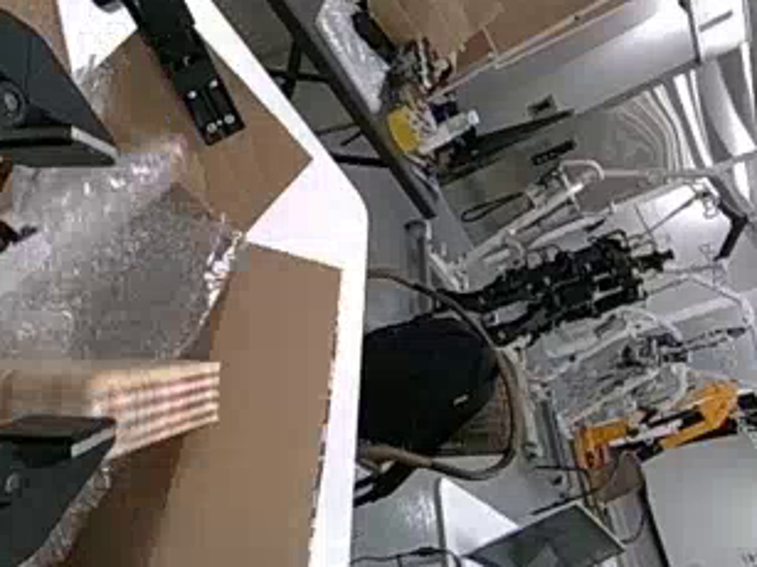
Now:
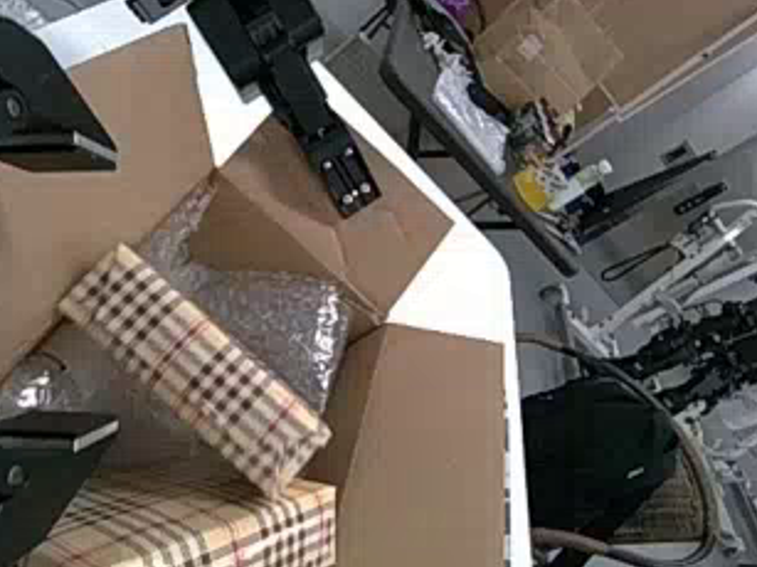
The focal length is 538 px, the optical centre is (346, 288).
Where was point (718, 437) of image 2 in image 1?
[538, 364]
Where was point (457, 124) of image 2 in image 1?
[338, 55]
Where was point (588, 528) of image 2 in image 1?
[417, 446]
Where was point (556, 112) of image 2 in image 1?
[436, 54]
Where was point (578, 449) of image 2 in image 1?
[416, 377]
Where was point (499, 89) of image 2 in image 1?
[385, 21]
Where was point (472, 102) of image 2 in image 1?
[355, 32]
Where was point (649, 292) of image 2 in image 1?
[500, 235]
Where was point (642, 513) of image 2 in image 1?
[462, 432]
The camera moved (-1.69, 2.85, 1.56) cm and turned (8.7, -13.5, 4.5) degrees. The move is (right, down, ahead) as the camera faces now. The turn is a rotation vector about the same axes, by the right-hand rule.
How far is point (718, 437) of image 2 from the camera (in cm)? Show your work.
In image 1: (538, 364)
Lens distortion: small
Without the rotation = (538, 364) rotated by (-8.7, 13.5, -4.5) degrees = (718, 442)
Parallax in y = 442 - 437 = 5 px, too small to triangulate
Depth by eye ≈ 408.7 cm
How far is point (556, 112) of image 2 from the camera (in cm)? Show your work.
In image 1: (436, 54)
Lens distortion: small
Without the rotation = (436, 54) rotated by (-8.7, 13.5, -4.5) degrees = (549, 123)
Parallax in y = 123 - 112 = 11 px
Pixels from centre = 123 - 288 = -165 px
Depth = (focal length * move down - pixels from centre * move ahead) / parallax = (538 * 2.85 - (-165) * 1.56) / 11 = (1533.3 - (-257.4)) / 11 = 1790.7 / 11 = 162.8 cm
